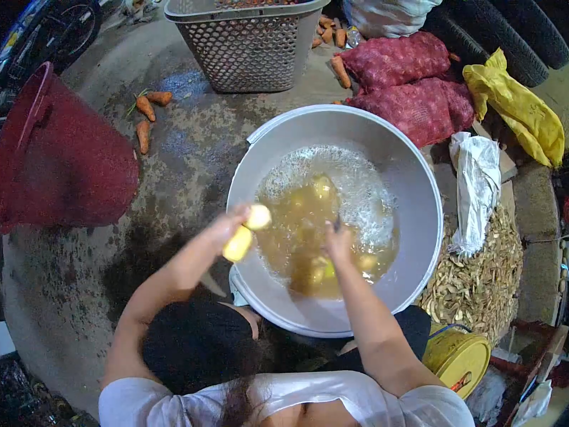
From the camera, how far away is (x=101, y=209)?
2.186 feet

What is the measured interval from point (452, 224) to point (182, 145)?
41.74 inches

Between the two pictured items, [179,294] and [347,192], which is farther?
[347,192]

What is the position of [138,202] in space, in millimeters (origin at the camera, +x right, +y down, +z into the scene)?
(-536, -41, 671)

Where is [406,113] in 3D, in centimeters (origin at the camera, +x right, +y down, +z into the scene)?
(40.1, -33.5, 58.7)

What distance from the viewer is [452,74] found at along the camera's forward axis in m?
0.626

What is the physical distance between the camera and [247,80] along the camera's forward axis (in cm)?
62.8

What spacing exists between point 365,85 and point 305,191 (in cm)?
48.4

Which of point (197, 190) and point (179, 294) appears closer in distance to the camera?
point (179, 294)

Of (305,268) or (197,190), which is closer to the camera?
(305,268)

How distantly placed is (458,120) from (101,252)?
4.989ft

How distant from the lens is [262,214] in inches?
16.74

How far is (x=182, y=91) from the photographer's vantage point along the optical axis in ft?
2.372

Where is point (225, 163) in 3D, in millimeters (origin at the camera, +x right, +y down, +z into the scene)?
(-194, -164, 690)

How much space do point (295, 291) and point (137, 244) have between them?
0.569 meters

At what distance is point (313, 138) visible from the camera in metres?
0.668

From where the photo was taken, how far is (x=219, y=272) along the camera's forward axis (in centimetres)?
63.9

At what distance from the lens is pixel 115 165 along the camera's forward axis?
2.252 feet

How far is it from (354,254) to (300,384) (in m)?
0.455

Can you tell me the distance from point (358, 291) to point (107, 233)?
2.904ft

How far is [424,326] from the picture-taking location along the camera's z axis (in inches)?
17.17
